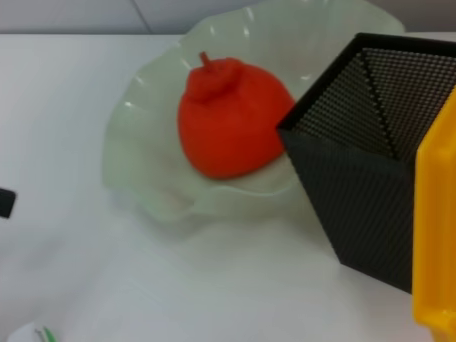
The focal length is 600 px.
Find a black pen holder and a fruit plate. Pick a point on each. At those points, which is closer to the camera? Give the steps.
Black pen holder: pixel (374, 188), depth ≈ 26.1 cm
Fruit plate: pixel (145, 158), depth ≈ 44.9 cm
Depths: 26.1 < 44.9
Closer: black pen holder
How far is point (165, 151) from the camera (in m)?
0.465
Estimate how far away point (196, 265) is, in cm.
39.4
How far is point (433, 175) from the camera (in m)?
0.221
